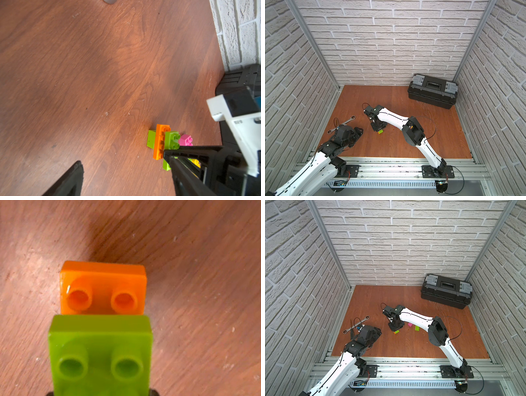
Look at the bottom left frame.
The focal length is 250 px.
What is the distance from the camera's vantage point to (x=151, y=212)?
0.354ft

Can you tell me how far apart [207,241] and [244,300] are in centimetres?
3.6

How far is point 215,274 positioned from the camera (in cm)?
12.3

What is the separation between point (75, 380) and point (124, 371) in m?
0.016

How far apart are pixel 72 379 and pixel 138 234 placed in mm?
65

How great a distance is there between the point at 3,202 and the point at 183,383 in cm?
13.2

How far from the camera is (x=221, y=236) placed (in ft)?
0.377

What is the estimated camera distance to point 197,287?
0.126m

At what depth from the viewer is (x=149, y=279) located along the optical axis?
123 mm

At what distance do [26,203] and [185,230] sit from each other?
2.85 inches

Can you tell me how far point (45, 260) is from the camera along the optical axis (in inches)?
4.58

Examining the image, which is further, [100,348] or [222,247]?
[222,247]

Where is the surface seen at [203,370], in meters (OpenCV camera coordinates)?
(0.040, 0.036, 0.150)

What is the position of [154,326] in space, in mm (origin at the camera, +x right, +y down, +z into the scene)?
(12, 13, 136)

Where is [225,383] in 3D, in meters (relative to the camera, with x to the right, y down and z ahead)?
(0.053, 0.045, 0.156)

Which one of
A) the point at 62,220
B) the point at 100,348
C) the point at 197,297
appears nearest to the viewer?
the point at 100,348

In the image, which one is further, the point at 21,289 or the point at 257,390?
the point at 257,390

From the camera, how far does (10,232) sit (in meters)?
0.109

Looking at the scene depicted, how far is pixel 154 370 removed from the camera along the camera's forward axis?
0.149 meters

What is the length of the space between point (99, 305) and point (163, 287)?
0.043m

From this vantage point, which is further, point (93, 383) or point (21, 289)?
point (21, 289)

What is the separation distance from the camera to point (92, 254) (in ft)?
0.380

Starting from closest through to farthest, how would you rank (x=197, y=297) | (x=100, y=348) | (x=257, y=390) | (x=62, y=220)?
(x=100, y=348) → (x=62, y=220) → (x=197, y=297) → (x=257, y=390)
